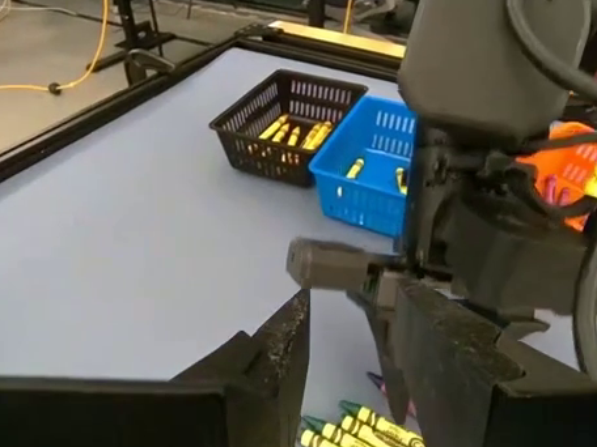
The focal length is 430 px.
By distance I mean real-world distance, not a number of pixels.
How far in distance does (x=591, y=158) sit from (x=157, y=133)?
453 mm

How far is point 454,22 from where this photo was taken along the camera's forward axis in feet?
0.493

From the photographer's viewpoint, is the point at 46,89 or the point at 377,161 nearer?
the point at 377,161

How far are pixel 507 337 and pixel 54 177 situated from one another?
448 millimetres

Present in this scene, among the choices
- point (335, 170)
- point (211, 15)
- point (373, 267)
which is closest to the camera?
point (373, 267)

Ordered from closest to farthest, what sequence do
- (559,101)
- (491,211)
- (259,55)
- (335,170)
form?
(559,101) → (491,211) → (335,170) → (259,55)

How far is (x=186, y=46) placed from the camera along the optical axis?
9.511 feet

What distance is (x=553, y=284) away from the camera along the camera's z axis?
6.52 inches

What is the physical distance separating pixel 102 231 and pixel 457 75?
313 mm

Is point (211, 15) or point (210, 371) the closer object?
point (210, 371)

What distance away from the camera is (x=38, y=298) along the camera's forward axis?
0.310 metres

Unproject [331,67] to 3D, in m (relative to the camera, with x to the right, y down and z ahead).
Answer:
(0.049, -0.228, 0.618)

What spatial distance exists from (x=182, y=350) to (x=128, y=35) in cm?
292.0

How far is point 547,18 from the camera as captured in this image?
14.3 cm

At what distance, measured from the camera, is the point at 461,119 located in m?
0.157

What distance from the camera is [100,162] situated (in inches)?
17.29

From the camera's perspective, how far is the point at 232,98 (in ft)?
1.791

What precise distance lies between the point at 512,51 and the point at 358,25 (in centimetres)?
281.9

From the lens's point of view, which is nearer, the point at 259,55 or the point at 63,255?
the point at 63,255

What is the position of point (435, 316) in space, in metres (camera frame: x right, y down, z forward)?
(0.026, 0.018, 0.079)

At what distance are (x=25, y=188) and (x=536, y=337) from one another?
0.454 meters

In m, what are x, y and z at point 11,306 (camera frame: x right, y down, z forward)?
(-0.205, 0.060, 0.304)

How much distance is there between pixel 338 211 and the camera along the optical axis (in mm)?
365
